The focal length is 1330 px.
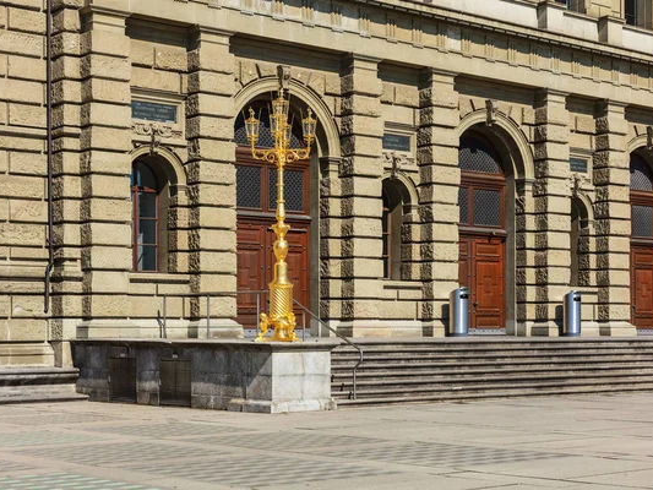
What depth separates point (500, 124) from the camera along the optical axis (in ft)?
122

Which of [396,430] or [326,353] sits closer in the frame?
[396,430]

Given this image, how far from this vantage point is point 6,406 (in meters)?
26.3

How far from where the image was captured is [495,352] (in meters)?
30.3

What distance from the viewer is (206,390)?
24.9 meters

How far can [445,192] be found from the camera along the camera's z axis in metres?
35.1

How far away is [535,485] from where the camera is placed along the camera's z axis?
13.9m

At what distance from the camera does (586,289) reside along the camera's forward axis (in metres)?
38.8

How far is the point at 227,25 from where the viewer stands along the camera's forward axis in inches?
1207

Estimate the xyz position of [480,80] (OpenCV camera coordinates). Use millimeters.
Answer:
(4215, -4499, 36417)

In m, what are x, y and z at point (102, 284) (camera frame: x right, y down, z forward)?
(-4.77, 0.85, 28.42)

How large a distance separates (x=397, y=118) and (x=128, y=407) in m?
12.4

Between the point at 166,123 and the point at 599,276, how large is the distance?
15.2 metres

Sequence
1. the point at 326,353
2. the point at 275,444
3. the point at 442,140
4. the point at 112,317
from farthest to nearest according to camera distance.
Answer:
the point at 442,140, the point at 112,317, the point at 326,353, the point at 275,444

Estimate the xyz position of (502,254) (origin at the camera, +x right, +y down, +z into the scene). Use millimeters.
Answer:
(5027, 262, 38006)

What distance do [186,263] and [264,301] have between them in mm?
2928

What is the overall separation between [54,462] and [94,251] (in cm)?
1261

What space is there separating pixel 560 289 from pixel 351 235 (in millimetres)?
7712

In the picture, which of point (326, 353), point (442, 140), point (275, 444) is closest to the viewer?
point (275, 444)

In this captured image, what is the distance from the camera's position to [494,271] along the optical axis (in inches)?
1489

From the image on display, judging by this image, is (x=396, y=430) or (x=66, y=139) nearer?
(x=396, y=430)

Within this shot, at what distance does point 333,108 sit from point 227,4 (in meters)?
4.25

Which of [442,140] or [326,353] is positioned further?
[442,140]
